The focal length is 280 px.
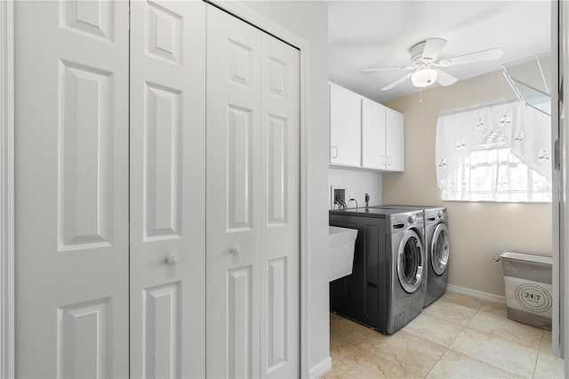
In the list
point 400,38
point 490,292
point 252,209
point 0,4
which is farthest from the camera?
point 490,292

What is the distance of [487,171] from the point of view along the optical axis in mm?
2971

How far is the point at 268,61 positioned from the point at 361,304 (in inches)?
83.5

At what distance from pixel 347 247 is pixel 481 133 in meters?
2.07

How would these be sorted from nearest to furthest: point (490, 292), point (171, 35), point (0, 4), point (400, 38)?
1. point (0, 4)
2. point (171, 35)
3. point (400, 38)
4. point (490, 292)

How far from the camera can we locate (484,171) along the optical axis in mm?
2990

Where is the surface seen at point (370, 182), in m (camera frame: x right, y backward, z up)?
(1.12, -3.64, 0.09)

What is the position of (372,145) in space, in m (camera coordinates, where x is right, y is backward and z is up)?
(0.98, -3.08, 0.49)

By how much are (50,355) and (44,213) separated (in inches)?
18.4

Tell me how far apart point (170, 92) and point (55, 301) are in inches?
33.6

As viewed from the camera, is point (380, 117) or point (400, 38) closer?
point (400, 38)

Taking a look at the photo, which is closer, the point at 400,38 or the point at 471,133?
the point at 400,38

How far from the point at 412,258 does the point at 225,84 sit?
2.25 metres

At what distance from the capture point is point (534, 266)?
245cm

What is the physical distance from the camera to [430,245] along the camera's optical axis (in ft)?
9.27

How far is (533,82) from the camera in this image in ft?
4.42

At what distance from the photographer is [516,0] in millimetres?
1817

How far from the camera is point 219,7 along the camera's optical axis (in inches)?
51.3

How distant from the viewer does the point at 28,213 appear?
872 mm

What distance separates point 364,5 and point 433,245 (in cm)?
229

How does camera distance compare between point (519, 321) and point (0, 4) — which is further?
point (519, 321)

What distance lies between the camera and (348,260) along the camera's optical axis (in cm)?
227

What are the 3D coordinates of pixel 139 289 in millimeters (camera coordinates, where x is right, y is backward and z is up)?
(-566, -1082, -389)
